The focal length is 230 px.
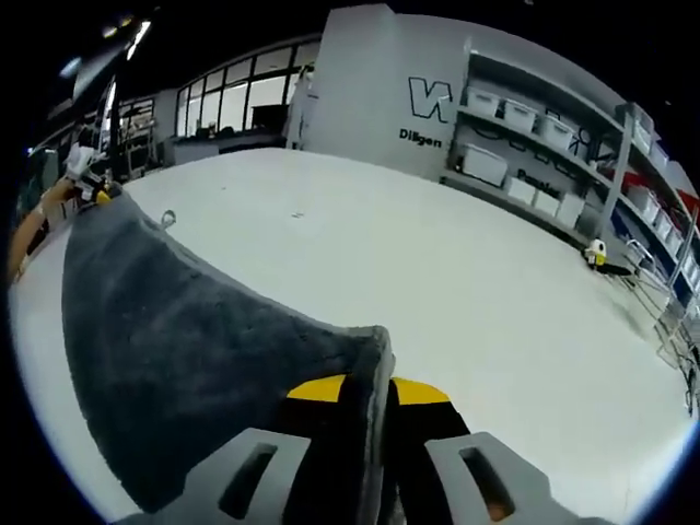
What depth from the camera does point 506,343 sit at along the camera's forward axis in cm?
16.8

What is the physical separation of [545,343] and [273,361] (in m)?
0.24

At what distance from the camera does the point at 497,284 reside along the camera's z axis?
0.808 feet

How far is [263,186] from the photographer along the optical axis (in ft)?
1.32

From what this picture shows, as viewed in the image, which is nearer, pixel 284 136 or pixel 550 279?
pixel 550 279

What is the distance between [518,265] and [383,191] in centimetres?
31.5

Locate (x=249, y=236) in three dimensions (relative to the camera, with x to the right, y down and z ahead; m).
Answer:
(-0.127, -0.040, 0.238)

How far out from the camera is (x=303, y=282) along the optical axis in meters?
0.19

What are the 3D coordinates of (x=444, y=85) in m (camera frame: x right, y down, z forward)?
(0.825, -1.870, 1.641)

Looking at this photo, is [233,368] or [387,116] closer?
[233,368]

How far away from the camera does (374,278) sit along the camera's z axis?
0.21 metres

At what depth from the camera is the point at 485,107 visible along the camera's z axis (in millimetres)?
1306

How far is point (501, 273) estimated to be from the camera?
0.897 feet

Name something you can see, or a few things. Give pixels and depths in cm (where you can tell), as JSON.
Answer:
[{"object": "white table", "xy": [459, 284], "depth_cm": 23.1}, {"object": "towel", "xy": [164, 328]}]

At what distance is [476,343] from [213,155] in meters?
2.39

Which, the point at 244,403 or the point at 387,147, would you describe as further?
the point at 387,147

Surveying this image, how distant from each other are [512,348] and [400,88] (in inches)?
102.09

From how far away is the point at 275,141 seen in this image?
83.73 inches
